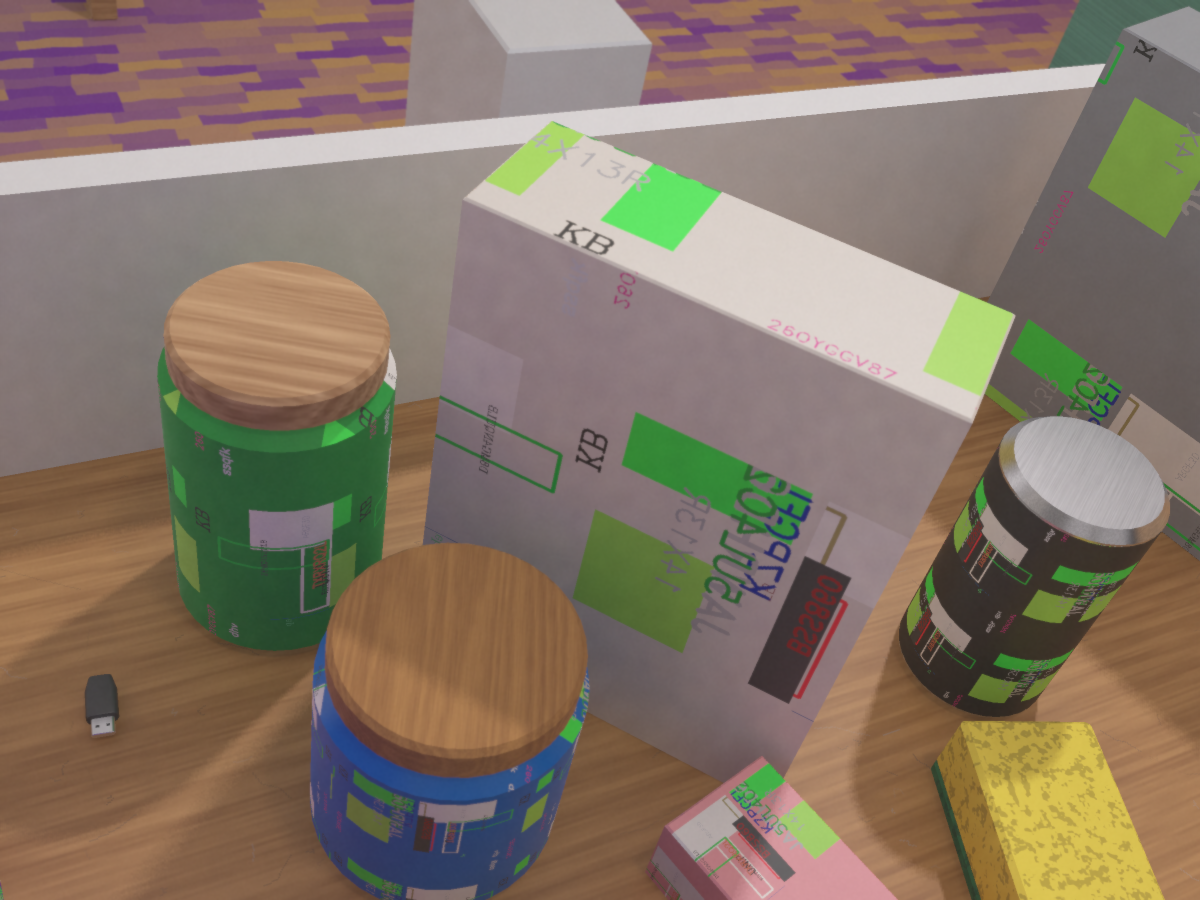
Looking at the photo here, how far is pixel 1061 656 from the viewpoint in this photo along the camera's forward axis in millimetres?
510

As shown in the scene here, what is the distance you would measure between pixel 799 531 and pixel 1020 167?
37.8 centimetres

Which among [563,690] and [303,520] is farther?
[303,520]

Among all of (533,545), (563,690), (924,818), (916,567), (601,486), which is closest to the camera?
(563,690)

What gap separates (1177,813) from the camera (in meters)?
0.52

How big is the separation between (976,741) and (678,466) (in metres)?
0.18

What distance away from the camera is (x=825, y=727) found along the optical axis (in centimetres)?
52.2

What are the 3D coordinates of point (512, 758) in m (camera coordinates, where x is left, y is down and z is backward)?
(0.026, 0.093, -0.380)

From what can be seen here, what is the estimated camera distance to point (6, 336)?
0.49 m

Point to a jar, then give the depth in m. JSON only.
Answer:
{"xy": [444, 722], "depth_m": 0.377}

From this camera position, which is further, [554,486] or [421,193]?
[421,193]

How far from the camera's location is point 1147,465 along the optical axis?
484 millimetres

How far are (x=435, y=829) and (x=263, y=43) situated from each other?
2.05 meters

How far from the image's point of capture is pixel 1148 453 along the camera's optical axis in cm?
63.0

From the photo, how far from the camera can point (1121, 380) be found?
2.056 feet

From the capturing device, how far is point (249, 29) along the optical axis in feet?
7.28

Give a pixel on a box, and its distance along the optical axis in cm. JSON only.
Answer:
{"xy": [694, 433], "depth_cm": 39.2}

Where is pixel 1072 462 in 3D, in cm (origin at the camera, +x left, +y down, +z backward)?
(-17.8, 0.5, -47.8)

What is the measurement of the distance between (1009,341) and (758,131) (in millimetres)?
189
